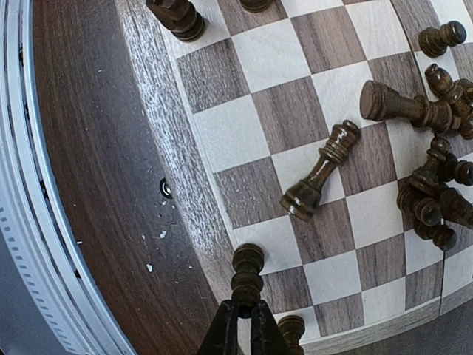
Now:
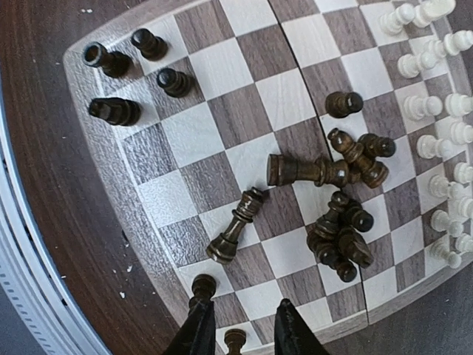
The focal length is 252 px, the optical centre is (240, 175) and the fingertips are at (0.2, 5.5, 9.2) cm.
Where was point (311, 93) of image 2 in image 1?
[404, 26]
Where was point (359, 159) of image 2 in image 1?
[459, 102]
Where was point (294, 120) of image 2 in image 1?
[388, 52]
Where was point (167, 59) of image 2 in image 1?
out of view
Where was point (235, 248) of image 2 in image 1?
[318, 199]
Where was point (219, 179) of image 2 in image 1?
[301, 110]
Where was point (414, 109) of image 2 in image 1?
out of view
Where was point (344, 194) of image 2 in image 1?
[445, 140]
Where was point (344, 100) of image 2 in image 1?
[448, 29]
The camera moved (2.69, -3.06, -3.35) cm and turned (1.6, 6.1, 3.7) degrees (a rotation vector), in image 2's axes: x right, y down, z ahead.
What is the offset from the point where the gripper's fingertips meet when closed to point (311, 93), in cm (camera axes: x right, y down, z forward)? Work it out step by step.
Same point in image 1: (404, 26)
Lens distortion: too large to triangulate
Estimated depth ~ 13.7 cm
Right of the camera ~ 4.1 cm
Down from the camera ~ -4.8 cm
Offset = (right, down, depth) - fingertips = (4.1, -4.8, 13.7) - (0.2, 5.5, 9.2) = (3.9, -10.3, 4.5) cm
Would the fingertips close on that exact spot? no
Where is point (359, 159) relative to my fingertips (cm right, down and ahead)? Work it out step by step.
Same point in image 1: (459, 102)
Lens distortion: too large to triangulate
Estimated depth ~ 13.2 cm
Right of the camera ~ 6.8 cm
Down from the camera ~ -0.9 cm
Offset = (right, down, depth) - fingertips = (6.8, -0.9, 13.2) - (0.2, 5.5, 9.2) = (6.6, -6.4, 4.0) cm
Would the fingertips close on that exact spot? no
